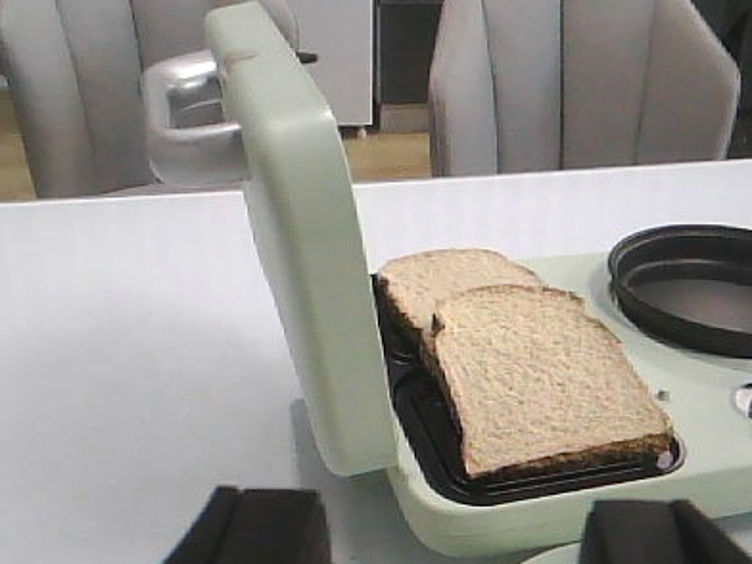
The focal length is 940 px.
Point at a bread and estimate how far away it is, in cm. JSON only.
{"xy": [543, 388], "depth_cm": 49.3}
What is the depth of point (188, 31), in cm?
166.9
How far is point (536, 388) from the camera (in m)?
0.493
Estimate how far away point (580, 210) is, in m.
0.926
